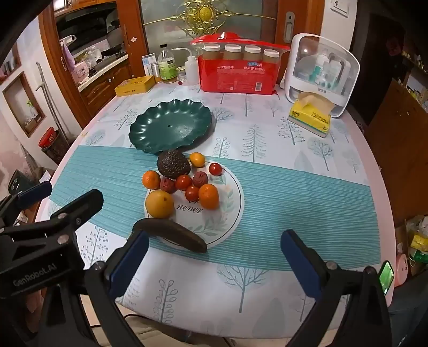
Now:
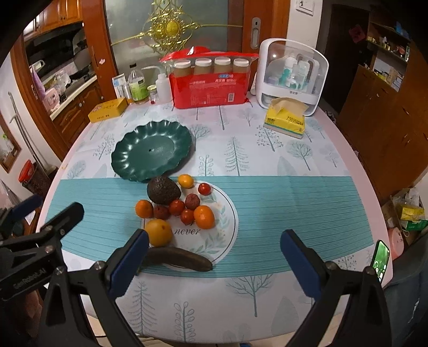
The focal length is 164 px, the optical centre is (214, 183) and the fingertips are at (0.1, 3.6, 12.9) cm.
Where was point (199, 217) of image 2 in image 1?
[203, 194]
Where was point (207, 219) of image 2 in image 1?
[211, 198]
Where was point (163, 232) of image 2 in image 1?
[164, 204]
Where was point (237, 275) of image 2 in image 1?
[230, 264]
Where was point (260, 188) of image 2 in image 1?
[274, 178]
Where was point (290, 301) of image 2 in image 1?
[281, 304]
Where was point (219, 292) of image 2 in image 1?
[208, 278]
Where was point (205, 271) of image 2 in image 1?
[198, 252]
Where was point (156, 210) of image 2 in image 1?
[162, 182]
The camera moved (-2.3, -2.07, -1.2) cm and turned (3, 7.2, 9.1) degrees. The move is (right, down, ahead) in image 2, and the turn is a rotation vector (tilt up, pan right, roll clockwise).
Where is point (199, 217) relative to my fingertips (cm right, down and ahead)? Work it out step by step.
In image 1: (203, 194)
Lens distortion: small
With the camera's turn undone = (203, 194) rotated by (-3, -7.2, -9.1) degrees = (185, 206)
Disparity in x = 185 − 199 = -14 px
Pixels from centre = 185 − 214 = -29 px
Depth = (focal length × move right − pixels from centre × move ahead) / disparity = (164 × (-2.3) − (-29) × (-1.2)) / (-14) = (-377.2 − 34.8) / (-14) = -412 / (-14) = 29.4 cm
Right of the camera ≈ -2.8 cm
Down from the camera ≈ 6.2 cm
Offset = (right, down, depth) − fingertips = (-2.8, 6.2, 29.4) − (0.1, 3.6, 12.9) = (-2.9, 2.6, 16.5) cm
Would the fingertips close on that exact spot? no
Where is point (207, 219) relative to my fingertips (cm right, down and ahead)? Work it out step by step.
In image 1: (211, 198)
Lens distortion: small
With the camera's turn undone = (211, 198) rotated by (-3, -7.2, -9.1) degrees = (193, 209)
Disparity in x = 193 − 207 = -14 px
Pixels from centre = 193 − 214 = -21 px
Depth = (focal length × move right − pixels from centre × move ahead) / disparity = (164 × (-2.3) − (-21) × (-1.2)) / (-14) = (-377.2 − 25.2) / (-14) = -402.4 / (-14) = 28.7 cm
Right of the camera = (x − centre x) × depth / focal length = (207 − 214) × 28.7 / 164 = -1.2 cm
Down from the camera = (y − centre y) × depth / focal length = (219 − 183) × 28.7 / 164 = 6.3 cm
Offset = (right, down, depth) − fingertips = (-1.2, 6.3, 28.7) − (0.1, 3.6, 12.9) = (-1.3, 2.7, 15.8) cm
Would the fingertips close on that exact spot? no
